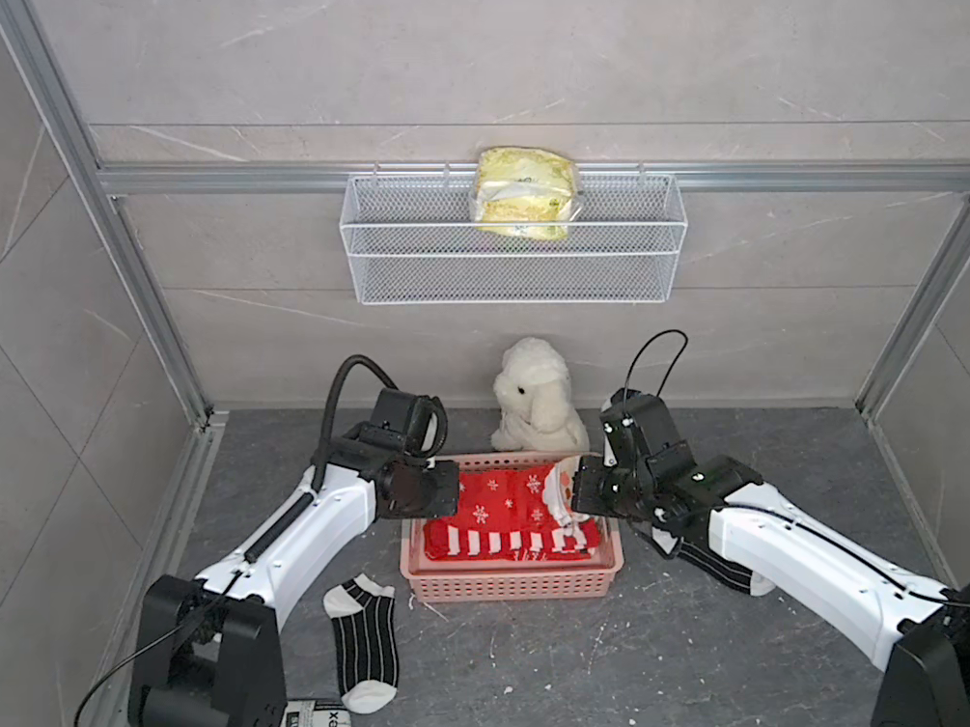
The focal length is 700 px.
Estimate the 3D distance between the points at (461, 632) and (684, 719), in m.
0.309
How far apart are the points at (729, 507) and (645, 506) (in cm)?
8.9
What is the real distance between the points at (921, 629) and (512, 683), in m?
0.541
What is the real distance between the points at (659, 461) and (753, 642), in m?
0.416
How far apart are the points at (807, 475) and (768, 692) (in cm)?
39.1
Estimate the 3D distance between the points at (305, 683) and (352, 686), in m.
0.069
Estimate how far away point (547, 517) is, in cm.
91.5
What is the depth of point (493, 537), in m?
1.018
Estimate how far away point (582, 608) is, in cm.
98.3
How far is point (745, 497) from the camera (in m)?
0.612
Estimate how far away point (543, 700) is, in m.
0.899
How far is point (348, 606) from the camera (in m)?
0.983
